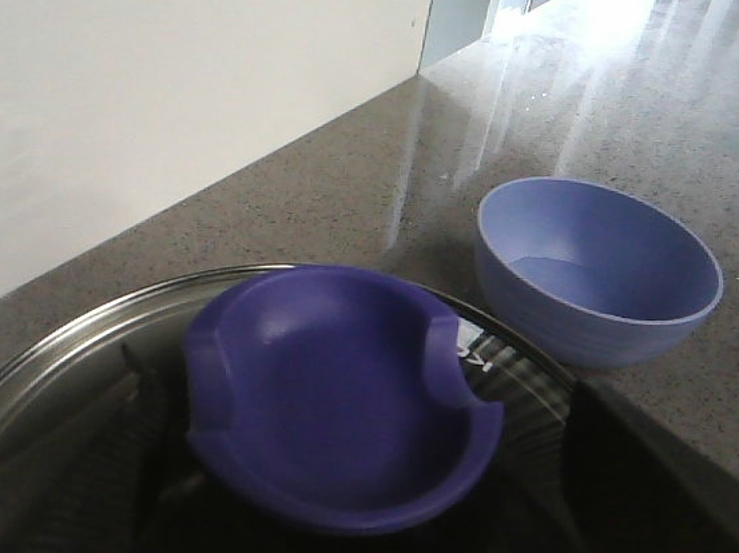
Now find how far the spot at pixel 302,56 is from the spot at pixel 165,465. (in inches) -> Roughly 18.5 in in a straight line.
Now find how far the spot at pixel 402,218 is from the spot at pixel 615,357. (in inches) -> Roughly 7.8 in in a straight line.
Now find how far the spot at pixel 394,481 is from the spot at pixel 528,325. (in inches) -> Roughly 11.4 in in a straight line.
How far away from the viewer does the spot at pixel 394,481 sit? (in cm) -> The camera is 11.5 cm from the spot at pixel 394,481.
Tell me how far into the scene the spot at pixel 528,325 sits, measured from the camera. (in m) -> The camera is 0.390 m from the spot at pixel 528,325.
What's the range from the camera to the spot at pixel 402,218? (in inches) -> Maybe 20.1 in.
